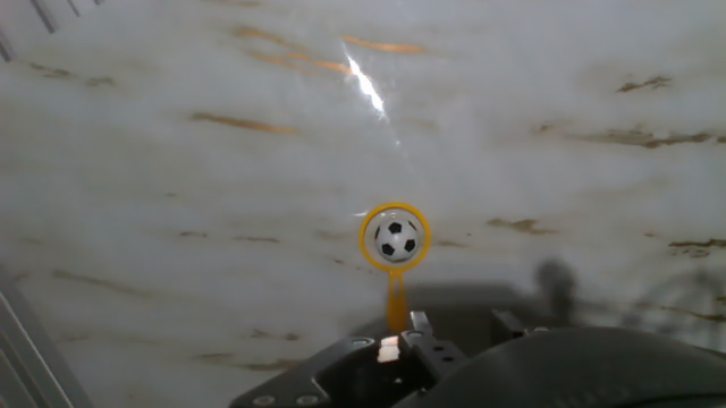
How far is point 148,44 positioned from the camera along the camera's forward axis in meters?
0.42

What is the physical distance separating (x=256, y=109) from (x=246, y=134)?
0.02 meters

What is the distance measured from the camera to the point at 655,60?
16.34 inches

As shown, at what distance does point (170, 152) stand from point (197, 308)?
5.23 inches

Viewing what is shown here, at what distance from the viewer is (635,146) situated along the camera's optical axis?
0.42m

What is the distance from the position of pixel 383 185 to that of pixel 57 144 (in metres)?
0.27

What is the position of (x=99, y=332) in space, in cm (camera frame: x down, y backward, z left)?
(10.7, -43.6, 22.9)

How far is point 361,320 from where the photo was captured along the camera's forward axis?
17.02 inches

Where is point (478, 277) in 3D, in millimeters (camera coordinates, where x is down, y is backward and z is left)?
(59, -429, -90)

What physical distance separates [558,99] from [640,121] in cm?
6.9

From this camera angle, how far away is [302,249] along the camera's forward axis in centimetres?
42.9

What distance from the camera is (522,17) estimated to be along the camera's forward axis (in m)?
0.41

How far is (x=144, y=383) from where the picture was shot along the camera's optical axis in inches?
17.28

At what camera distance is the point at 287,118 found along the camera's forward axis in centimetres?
42.3

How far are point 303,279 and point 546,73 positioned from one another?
0.858 feet

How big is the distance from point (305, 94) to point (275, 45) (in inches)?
1.82

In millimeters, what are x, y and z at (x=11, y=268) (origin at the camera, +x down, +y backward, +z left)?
(52, -433, 302)

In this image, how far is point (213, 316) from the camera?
17.09 inches
